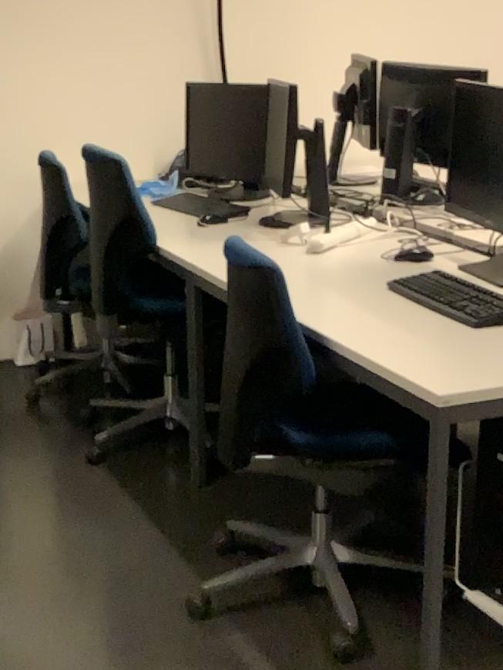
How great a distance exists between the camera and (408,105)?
4.61 meters

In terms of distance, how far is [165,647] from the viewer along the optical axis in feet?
9.65

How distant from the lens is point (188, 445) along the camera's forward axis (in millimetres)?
4110

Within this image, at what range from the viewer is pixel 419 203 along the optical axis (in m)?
4.43

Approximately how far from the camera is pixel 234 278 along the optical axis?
9.49 ft

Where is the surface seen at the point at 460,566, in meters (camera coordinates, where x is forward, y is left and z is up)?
(2.69, -0.45, -0.50)

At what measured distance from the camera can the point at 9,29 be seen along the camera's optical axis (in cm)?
489

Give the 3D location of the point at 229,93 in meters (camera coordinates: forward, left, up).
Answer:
(4.65, 0.09, 0.90)

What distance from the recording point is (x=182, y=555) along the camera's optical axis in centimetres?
345

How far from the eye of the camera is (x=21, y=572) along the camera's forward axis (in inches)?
130

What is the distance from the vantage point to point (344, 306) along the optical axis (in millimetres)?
3116
